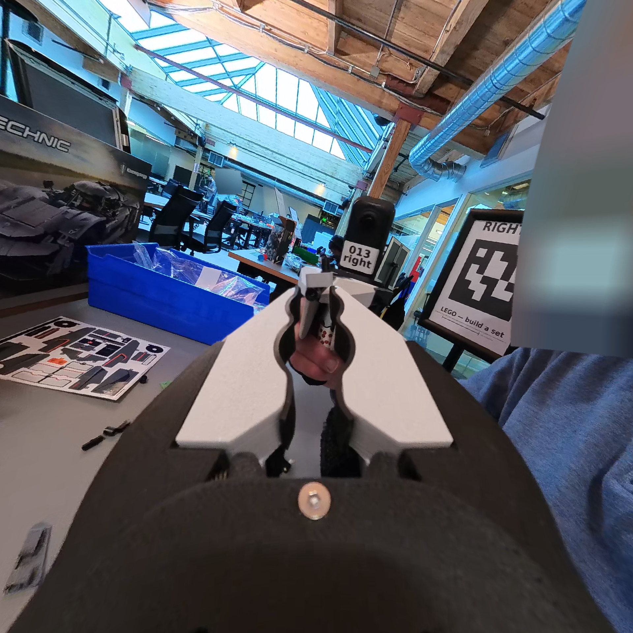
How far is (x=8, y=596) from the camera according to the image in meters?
0.151

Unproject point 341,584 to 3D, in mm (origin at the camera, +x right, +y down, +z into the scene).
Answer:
(4, 40, 40)

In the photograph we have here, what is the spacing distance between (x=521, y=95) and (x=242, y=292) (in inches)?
176.26

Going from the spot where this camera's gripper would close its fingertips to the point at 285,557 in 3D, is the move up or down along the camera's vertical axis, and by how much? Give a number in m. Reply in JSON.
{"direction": "down", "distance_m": 0.054}

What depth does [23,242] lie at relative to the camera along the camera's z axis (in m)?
0.386

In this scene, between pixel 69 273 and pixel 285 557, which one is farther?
pixel 69 273

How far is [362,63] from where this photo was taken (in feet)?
11.477

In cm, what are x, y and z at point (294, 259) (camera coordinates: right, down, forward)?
(-20.0, -52.3, 245.9)

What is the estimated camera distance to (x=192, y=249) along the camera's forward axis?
3185 millimetres

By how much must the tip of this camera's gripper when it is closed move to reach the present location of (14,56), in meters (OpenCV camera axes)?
(-0.524, -0.435, 0.309)

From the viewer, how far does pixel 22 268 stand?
39.9 centimetres

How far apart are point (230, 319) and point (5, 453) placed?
28.9 centimetres

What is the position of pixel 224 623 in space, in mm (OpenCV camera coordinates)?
(-13, 43, 37)

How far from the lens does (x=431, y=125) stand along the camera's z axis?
3635 millimetres

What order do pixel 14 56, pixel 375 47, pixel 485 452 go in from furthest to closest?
1. pixel 375 47
2. pixel 14 56
3. pixel 485 452

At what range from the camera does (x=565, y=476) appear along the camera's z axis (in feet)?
0.794

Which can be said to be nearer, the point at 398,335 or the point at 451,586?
the point at 451,586

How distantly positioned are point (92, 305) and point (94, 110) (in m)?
0.515

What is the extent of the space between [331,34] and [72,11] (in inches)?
179.62

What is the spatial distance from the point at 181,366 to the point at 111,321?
0.513ft

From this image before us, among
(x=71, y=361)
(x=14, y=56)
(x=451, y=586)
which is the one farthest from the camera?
(x=14, y=56)

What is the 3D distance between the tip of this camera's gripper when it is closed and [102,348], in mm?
376

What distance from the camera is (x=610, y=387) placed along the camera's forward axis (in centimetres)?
25.0

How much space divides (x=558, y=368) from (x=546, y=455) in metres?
0.095

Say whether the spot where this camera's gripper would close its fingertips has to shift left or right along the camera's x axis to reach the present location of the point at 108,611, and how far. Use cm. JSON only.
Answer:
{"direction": "left", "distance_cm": 3.0}

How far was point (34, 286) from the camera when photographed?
0.428 metres
